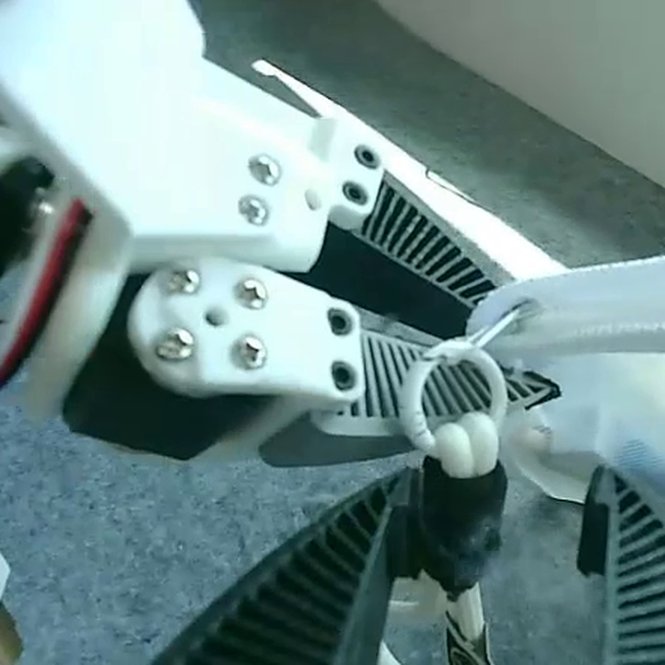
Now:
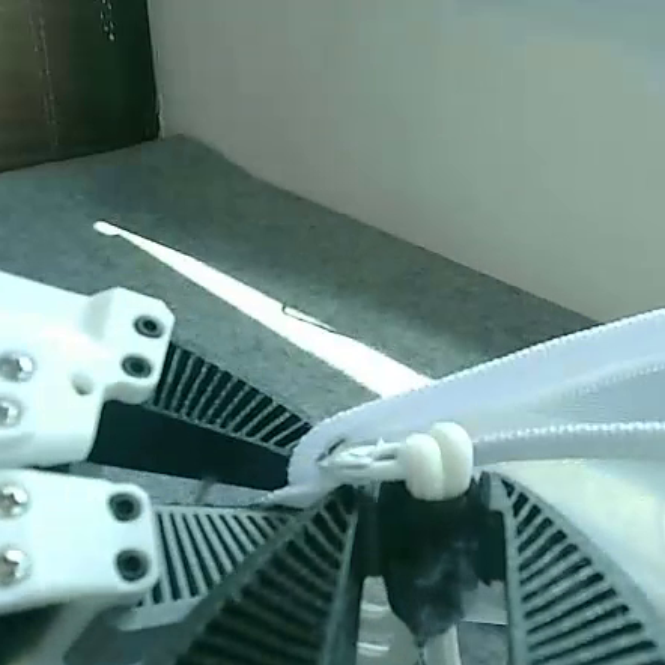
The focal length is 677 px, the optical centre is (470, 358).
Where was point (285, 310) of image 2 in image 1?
[428, 174]
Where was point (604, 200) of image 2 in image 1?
out of view
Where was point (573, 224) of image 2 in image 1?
out of view
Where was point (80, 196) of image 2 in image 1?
[244, 31]
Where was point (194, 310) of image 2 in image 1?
hidden
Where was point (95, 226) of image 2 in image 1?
[254, 64]
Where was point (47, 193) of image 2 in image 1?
[214, 23]
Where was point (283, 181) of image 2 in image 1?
[439, 41]
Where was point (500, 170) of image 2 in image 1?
out of view
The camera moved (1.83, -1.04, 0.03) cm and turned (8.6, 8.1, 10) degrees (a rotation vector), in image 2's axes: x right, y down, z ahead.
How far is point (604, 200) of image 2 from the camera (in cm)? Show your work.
In image 1: out of view, so can't triangulate
Estimated depth: about 50.8 cm
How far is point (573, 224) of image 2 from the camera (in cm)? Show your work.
In image 1: out of view, so can't triangulate
Estimated depth: about 53.0 cm
